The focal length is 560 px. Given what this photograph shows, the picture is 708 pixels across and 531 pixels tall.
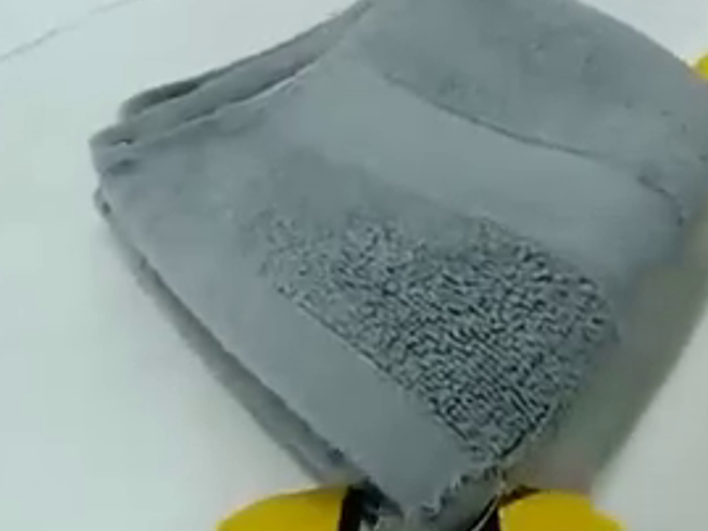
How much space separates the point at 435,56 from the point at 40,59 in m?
0.25

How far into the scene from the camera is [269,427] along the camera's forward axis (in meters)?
0.15

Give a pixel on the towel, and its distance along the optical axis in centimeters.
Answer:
(425, 214), 13.7 centimeters

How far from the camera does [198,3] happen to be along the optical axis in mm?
322

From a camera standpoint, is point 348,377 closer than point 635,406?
Yes

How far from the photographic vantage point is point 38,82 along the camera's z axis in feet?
0.87

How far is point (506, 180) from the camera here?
0.14 metres

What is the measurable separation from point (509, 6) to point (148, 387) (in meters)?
0.17

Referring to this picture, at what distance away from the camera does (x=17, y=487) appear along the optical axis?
130mm

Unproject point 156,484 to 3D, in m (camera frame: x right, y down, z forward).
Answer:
(-0.054, 0.058, 0.134)

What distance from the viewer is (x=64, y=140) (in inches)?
9.04

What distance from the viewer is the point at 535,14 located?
172 millimetres

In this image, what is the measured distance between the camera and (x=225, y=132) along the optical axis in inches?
6.67

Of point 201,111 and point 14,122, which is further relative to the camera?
point 14,122

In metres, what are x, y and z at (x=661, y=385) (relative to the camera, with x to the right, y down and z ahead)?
(0.093, 0.038, 0.150)

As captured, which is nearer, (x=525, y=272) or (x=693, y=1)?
(x=525, y=272)

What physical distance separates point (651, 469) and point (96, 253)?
0.633ft

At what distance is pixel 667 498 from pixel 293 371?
4.19 inches
